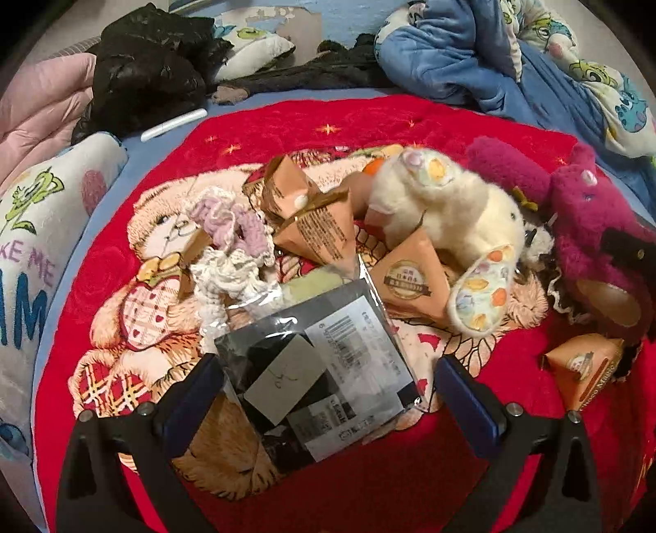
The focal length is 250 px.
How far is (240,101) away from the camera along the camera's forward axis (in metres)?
0.478

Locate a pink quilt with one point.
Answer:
[37,111]

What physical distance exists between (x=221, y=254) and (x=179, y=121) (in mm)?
538

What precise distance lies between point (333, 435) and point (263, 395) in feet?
0.104

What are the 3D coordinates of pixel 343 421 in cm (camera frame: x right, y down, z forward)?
(0.6, 5.5, 8.7)

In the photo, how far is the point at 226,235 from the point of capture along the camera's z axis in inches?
4.11

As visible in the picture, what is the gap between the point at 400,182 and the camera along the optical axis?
4.22 inches

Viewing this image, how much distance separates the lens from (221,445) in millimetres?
86

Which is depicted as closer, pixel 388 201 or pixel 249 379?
pixel 249 379

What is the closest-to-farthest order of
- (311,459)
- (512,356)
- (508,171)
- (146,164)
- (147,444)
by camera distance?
1. (147,444)
2. (311,459)
3. (512,356)
4. (508,171)
5. (146,164)

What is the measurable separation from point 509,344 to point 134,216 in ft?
1.047

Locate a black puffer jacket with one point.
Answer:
(152, 66)

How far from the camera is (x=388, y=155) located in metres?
0.239

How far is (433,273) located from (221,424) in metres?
0.116

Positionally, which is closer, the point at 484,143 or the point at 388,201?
the point at 388,201

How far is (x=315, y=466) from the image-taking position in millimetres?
82

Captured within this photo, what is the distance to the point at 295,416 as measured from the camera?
84 mm

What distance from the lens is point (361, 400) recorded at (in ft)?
0.295

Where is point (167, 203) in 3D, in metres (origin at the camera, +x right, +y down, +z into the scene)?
(-0.157, -0.075, 0.198)
